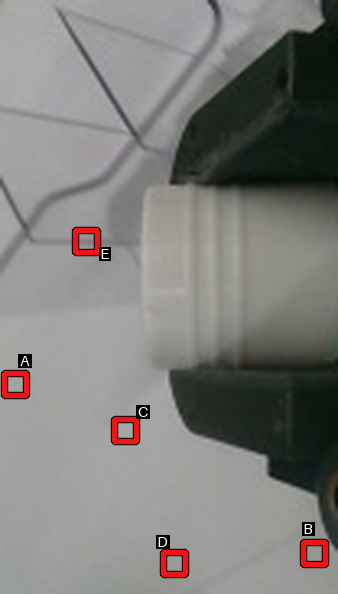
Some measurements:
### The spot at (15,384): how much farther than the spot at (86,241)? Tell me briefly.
Roughly 0.149 metres farther from the camera.

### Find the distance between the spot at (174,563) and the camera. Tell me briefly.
The depth is 0.311 metres.

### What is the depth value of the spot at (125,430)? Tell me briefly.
Approximately 0.329 metres.

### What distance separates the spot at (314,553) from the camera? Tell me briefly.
That's 0.261 metres.

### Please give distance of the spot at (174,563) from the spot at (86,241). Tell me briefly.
~0.160 metres

